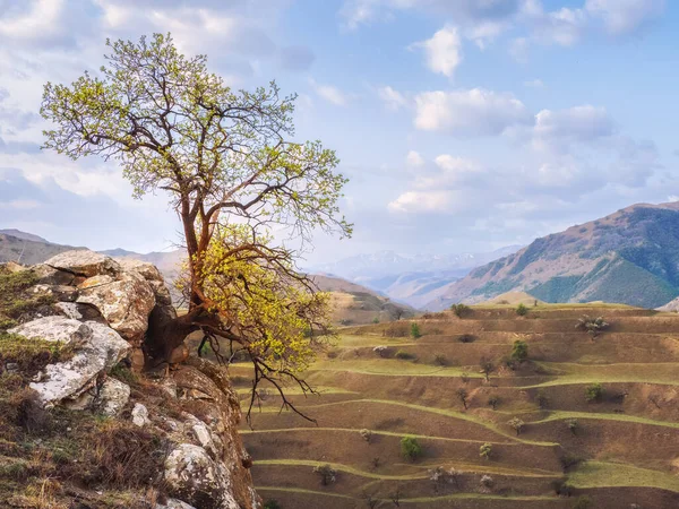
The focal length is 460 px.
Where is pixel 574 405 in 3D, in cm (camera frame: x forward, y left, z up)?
(7144, -3614, -2325)

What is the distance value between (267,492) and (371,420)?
20.0 m

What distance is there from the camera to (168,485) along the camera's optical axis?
8102mm

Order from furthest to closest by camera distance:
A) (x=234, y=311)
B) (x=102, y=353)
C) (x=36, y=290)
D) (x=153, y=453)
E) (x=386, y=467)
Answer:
1. (x=386, y=467)
2. (x=234, y=311)
3. (x=36, y=290)
4. (x=102, y=353)
5. (x=153, y=453)

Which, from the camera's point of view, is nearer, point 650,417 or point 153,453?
point 153,453

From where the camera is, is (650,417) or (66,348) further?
(650,417)

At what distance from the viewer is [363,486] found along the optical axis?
57.4 metres

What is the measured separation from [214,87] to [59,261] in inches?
278

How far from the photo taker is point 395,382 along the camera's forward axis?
7925 centimetres

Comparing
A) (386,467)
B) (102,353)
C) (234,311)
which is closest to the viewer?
(102,353)

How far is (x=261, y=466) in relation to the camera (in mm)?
60656

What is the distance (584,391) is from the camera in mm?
72375

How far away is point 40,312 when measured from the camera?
36.9ft

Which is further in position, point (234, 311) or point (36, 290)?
point (234, 311)

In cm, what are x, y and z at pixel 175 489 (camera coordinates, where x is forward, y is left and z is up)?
(815, 287, -412)

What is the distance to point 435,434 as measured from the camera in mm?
67125

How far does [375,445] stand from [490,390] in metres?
22.2

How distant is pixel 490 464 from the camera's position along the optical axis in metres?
60.4

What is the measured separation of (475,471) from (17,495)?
60.9 meters

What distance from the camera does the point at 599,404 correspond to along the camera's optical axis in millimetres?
70688

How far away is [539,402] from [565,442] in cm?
820

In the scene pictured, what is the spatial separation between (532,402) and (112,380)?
7422cm

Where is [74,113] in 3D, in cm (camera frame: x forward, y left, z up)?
(1308, 748, 397)
